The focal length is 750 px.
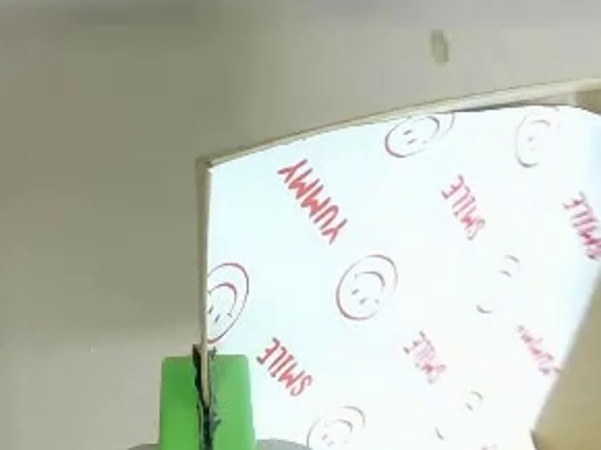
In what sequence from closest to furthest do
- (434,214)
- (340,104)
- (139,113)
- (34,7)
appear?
(434,214)
(34,7)
(139,113)
(340,104)

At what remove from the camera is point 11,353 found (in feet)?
1.074

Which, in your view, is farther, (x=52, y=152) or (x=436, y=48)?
(x=436, y=48)

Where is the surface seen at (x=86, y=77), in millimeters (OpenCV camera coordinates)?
(-89, -61, 299)

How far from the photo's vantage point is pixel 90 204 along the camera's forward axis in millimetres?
318

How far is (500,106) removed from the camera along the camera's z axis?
15.7 cm

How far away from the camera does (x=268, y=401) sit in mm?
173

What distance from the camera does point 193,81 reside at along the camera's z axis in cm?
31.6

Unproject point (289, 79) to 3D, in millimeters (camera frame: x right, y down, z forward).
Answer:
(-4, -64, 330)

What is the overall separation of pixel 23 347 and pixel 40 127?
0.105 m

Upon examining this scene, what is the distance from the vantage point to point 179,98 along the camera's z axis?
0.316m

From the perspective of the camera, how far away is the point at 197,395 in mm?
133

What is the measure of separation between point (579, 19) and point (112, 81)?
9.64 inches

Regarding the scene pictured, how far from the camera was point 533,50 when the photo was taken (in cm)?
37.0

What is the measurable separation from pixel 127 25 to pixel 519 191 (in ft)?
0.641

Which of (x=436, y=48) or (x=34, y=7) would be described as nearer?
(x=34, y=7)

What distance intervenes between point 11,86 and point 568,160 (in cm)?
22.3
